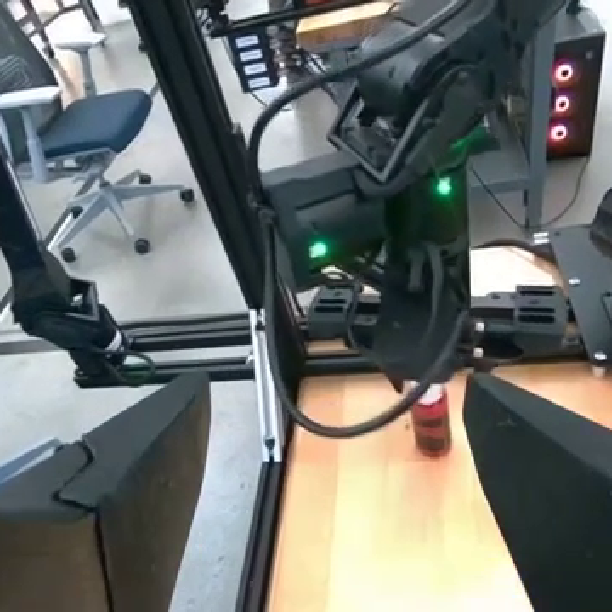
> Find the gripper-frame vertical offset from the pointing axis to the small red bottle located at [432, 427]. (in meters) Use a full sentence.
Viewed through the wrist-mounted camera, the small red bottle located at [432, 427] is displaced vertically from the gripper's boresight by 0.22 m down.
